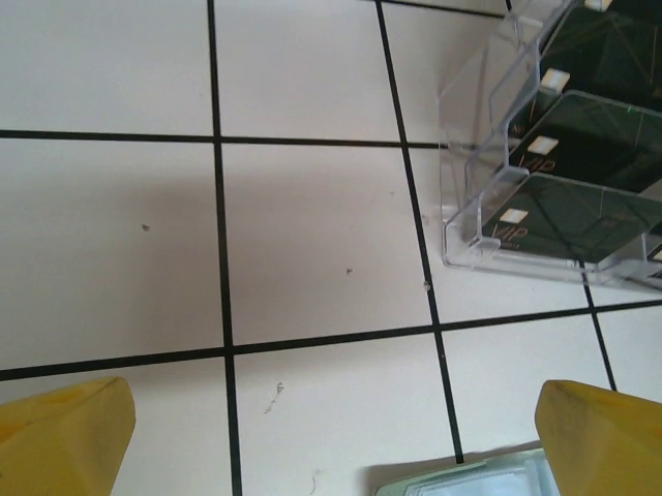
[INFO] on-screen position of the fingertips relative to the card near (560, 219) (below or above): below
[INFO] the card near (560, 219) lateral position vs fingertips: 11.1 centimeters right
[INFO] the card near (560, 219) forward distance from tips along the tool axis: 11.7 centimeters
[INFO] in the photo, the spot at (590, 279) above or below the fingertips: above
